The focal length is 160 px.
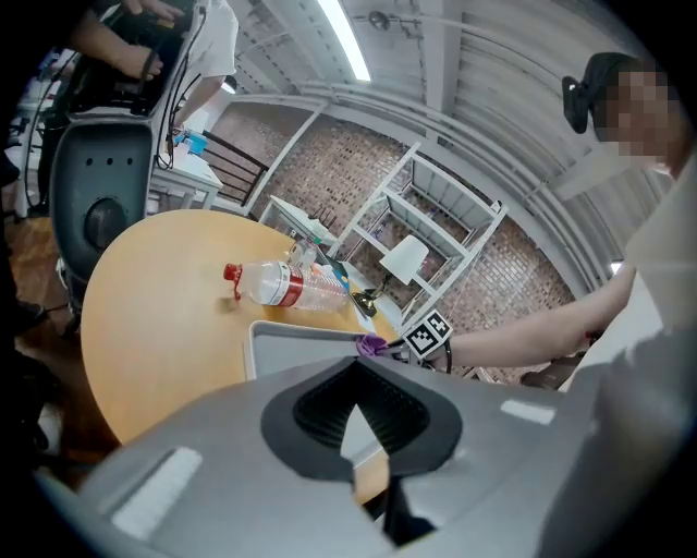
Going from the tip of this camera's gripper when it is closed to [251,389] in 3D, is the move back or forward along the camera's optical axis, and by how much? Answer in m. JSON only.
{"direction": "back", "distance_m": 0.049}

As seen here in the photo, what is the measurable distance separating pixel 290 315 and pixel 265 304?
0.218 feet

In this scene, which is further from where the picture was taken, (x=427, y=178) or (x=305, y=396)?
(x=427, y=178)

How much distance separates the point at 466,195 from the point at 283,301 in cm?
154.7

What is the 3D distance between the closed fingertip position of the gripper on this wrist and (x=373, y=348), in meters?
0.327

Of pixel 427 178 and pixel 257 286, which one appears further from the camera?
pixel 427 178

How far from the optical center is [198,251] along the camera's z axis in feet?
1.013

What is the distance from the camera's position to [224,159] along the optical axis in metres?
2.053

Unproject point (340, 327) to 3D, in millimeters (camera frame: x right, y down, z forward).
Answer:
(-33, 153, 488)

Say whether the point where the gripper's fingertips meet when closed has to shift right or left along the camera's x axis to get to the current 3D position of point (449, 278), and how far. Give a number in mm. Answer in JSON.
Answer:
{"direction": "right", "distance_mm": 764}

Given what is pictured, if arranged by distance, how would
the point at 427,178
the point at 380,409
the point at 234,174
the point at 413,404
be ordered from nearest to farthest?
the point at 413,404 < the point at 380,409 < the point at 427,178 < the point at 234,174

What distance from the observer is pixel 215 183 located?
0.713 meters

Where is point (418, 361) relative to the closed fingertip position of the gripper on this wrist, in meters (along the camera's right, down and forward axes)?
(0.120, 0.106, 0.169)

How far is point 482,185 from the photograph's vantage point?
59.79 inches

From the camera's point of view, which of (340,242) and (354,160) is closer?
(340,242)

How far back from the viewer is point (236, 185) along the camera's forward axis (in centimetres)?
238.6

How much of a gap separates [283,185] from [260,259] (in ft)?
8.299

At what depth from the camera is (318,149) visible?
2.176 metres

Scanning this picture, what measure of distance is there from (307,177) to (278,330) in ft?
8.555

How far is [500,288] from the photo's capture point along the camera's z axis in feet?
4.953

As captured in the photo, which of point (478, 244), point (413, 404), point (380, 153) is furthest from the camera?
point (380, 153)

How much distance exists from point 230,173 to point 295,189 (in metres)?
1.304

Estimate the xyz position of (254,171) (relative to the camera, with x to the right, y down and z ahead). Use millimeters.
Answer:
(-1709, -1867, 2356)

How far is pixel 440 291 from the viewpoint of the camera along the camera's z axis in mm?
1216

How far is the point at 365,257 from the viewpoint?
2017 mm

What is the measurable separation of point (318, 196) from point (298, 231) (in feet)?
3.214

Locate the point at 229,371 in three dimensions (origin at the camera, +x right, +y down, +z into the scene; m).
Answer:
(-0.177, 0.136, 0.187)
